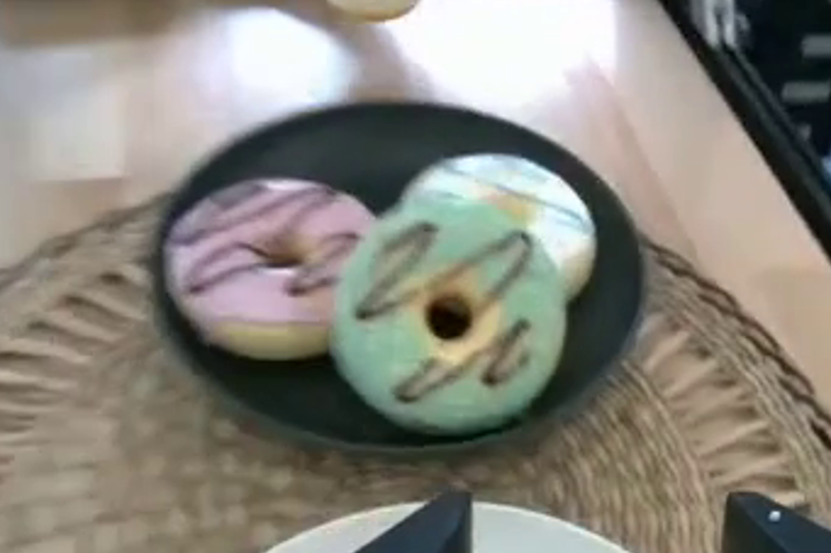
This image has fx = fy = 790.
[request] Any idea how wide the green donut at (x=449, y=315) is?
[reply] About 7.9 centimetres.
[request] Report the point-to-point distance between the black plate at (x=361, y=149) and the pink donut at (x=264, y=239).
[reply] About 8.8 centimetres.
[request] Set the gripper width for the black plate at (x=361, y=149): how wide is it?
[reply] About 18.9 centimetres.
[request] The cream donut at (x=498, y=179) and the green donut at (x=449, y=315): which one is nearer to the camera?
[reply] The green donut.
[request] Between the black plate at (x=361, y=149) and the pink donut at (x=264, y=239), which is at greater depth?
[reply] The black plate.
